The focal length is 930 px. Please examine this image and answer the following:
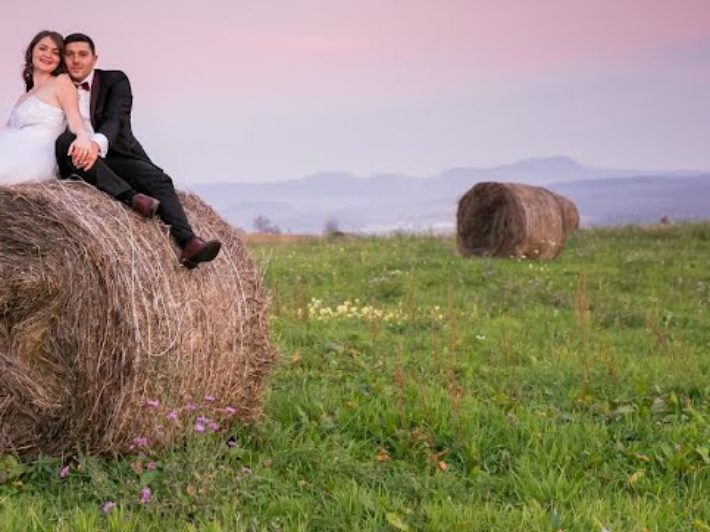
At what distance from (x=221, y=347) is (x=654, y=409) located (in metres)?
3.54

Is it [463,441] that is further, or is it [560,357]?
[560,357]

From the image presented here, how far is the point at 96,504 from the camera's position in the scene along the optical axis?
218 inches

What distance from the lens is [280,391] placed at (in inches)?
319

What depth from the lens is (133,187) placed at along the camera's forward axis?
277 inches

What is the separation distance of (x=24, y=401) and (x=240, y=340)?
1.60m

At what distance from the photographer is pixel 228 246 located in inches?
287

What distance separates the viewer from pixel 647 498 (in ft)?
19.6

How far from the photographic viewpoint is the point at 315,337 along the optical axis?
1033 cm

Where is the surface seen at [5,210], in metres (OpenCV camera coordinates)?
(-2.54, -0.40, 6.58)

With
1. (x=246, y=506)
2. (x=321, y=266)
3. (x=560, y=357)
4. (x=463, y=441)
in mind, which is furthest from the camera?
(x=321, y=266)

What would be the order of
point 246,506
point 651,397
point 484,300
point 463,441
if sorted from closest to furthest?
point 246,506 < point 463,441 < point 651,397 < point 484,300

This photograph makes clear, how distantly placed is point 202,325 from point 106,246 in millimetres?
898

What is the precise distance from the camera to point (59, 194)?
6540 millimetres

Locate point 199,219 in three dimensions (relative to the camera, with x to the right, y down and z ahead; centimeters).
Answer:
(-123, -37, 724)

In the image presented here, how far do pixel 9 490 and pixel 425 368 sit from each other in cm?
439

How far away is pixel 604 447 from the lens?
6840 millimetres

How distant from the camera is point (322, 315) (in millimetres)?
12020

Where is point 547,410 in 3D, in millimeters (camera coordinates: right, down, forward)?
(1533, 1154, 7590)

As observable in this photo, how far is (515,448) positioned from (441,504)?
123 centimetres

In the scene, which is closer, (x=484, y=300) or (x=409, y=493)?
(x=409, y=493)

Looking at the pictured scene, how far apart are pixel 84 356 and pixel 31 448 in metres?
0.79
